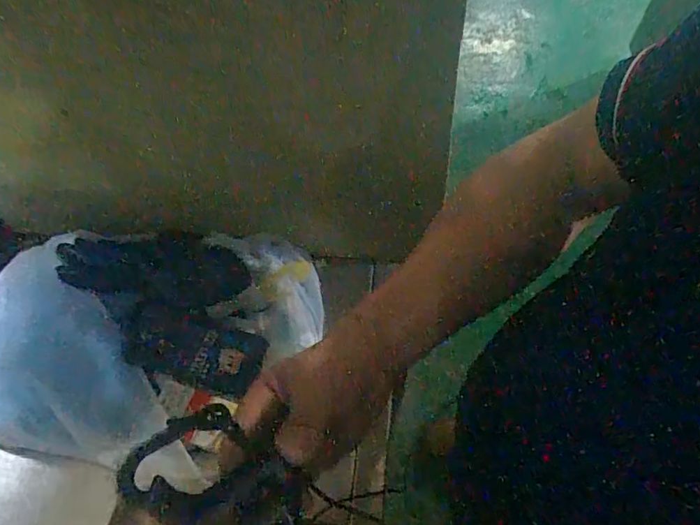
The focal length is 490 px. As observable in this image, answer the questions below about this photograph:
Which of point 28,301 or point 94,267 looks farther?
point 94,267

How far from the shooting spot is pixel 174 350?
1.977 feet

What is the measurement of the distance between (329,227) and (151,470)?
35.8 cm

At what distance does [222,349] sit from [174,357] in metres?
0.056

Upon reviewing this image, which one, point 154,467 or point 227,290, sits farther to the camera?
point 227,290

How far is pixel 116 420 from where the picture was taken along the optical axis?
1.774 feet

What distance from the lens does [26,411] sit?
52.5 centimetres

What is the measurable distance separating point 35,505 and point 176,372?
0.673ft

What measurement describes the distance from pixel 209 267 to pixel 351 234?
0.198 metres

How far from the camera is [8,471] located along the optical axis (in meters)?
0.571

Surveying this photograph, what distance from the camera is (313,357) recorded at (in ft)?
1.982

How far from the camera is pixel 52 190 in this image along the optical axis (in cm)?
61.8

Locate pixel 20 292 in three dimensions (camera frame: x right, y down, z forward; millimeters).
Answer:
(-373, 34, 556)

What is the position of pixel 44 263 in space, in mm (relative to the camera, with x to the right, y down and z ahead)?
(-370, 1, 594)

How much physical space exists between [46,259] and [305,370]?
343 millimetres

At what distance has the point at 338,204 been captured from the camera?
0.641m

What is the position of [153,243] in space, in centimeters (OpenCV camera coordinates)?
(-26.2, -2.6, 64.9)

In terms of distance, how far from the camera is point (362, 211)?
2.155 ft

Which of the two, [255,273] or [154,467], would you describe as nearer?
[154,467]

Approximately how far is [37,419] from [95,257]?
0.201 metres

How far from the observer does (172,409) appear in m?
0.566
